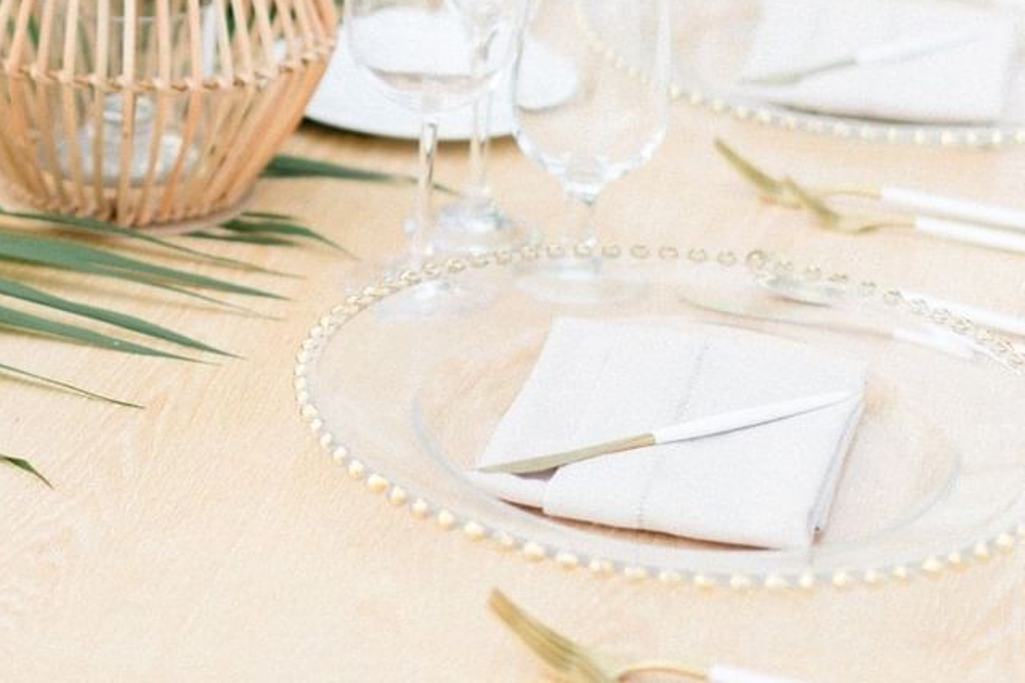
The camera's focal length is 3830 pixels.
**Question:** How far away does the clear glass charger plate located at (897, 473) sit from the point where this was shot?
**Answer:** 1.58 meters

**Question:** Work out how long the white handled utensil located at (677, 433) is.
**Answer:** 0.16 meters

